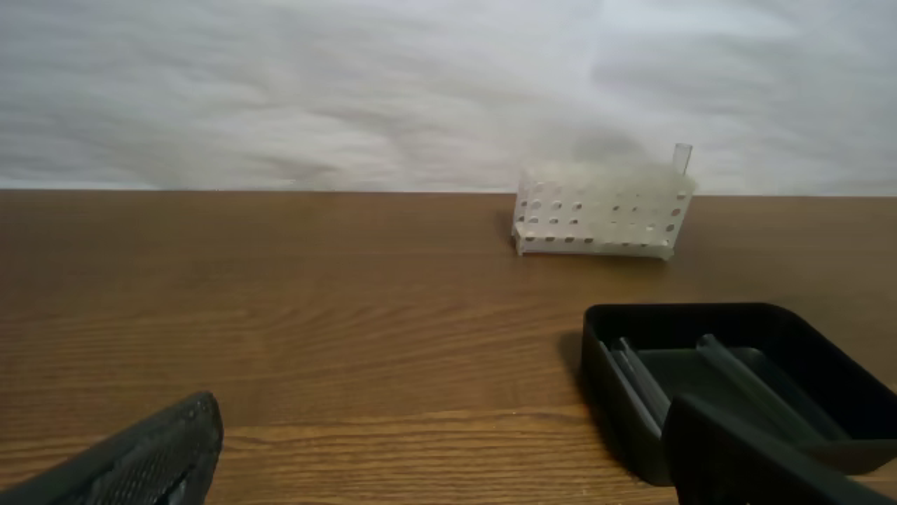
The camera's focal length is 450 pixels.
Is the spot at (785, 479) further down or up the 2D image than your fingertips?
down

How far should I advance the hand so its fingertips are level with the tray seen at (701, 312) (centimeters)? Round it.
24

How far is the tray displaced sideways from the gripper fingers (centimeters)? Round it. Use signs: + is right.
21

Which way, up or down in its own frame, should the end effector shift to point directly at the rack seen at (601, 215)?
down

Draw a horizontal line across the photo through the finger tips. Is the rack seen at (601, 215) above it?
yes

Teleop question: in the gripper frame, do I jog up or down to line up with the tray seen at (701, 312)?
down

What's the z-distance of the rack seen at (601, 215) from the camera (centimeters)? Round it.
49

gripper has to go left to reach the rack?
no

